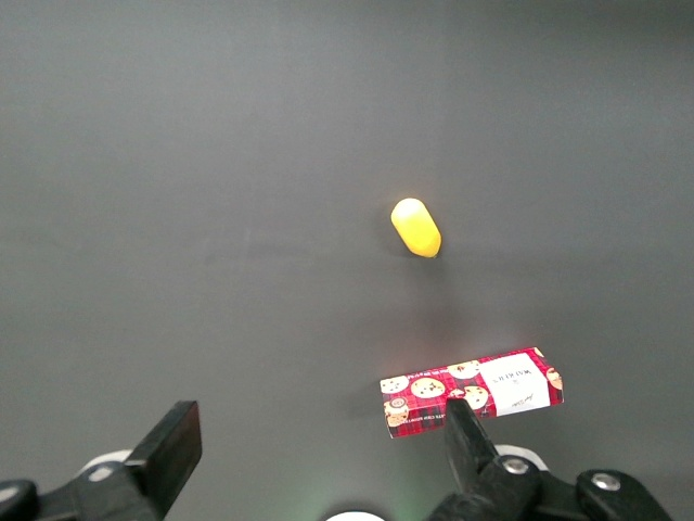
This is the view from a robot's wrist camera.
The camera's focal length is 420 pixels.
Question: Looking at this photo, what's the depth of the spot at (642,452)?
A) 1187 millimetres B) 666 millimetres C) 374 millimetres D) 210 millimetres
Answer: B

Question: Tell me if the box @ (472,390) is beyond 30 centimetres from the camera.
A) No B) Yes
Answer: B

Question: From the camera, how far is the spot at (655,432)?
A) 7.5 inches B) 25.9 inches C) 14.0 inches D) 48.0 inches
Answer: B

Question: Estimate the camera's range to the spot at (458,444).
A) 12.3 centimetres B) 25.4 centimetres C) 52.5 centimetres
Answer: A

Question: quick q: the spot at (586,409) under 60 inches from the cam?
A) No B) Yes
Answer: B

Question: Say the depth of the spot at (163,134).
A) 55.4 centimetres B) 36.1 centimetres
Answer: A

